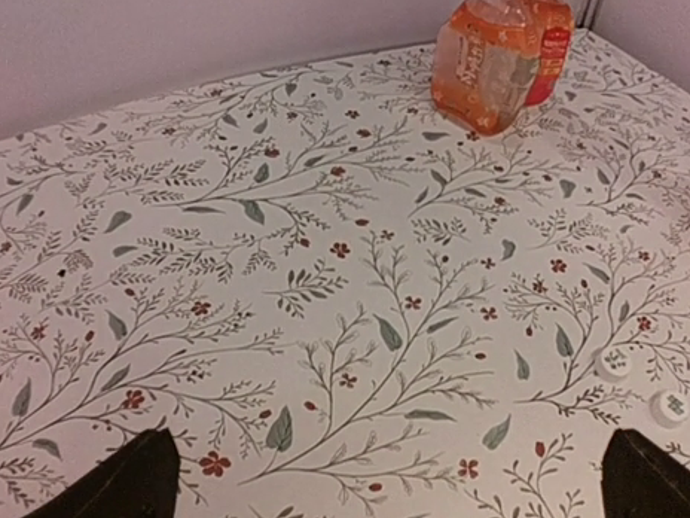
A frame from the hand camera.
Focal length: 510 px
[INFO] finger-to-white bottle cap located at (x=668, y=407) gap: 335 mm
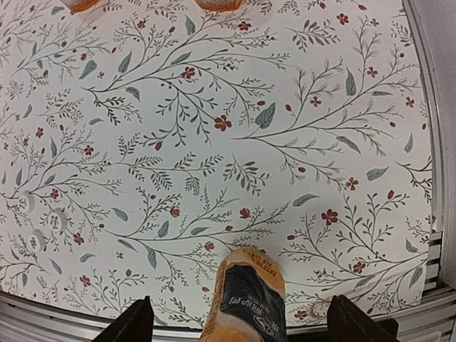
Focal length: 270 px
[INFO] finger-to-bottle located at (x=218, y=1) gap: 297 mm
